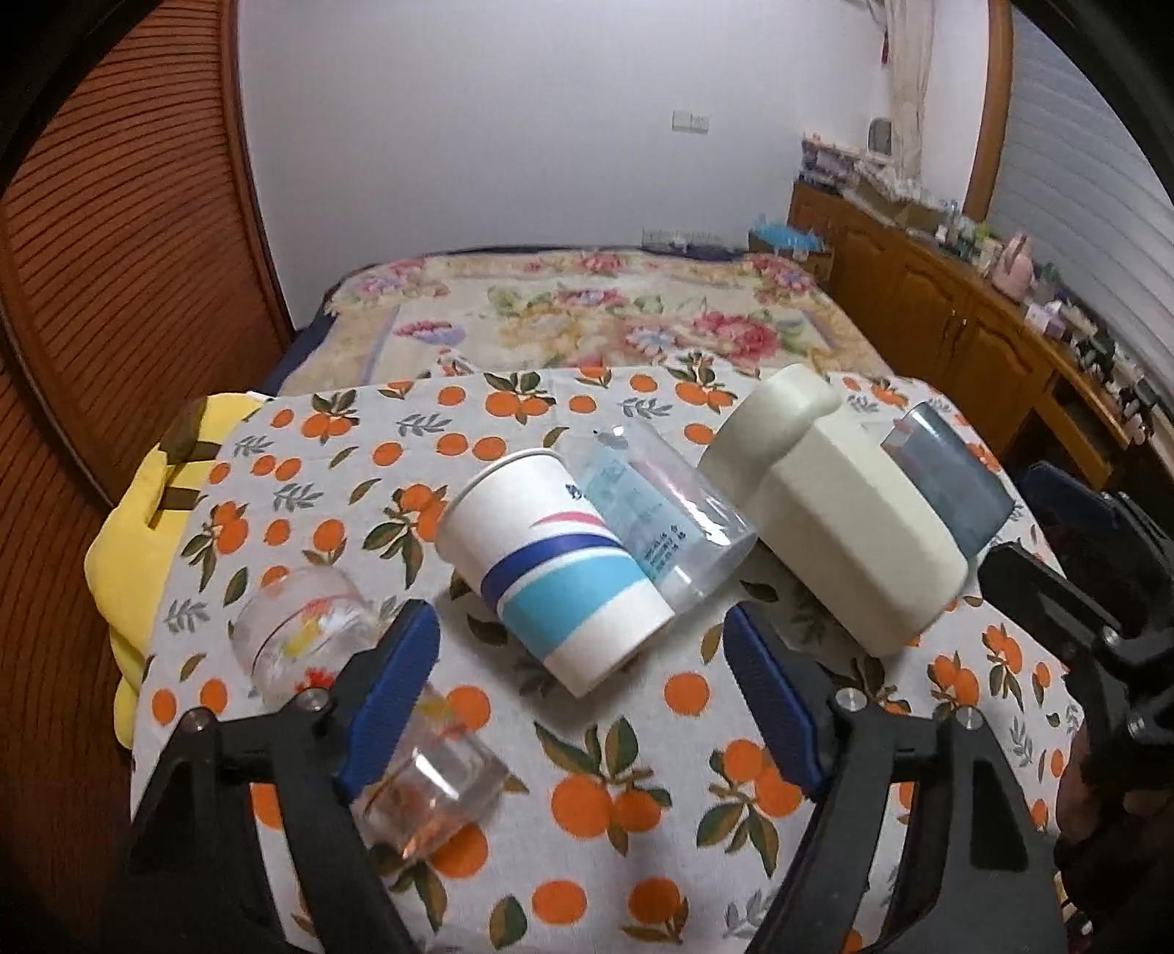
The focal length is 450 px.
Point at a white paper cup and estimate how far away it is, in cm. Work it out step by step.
Pixel: (523, 534)
Edges: (474, 479), (634, 652)
Size in the image = √((634 − 474)² + (652 − 479)²) = 236 px
Actual size ≈ 8.6 cm
Distance from the camera = focal length × actual size / size in the image = 450 × 8.6 / 236 = 16.4 cm
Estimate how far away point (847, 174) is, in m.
1.31
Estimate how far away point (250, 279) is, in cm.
75.1
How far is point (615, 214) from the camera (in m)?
1.76
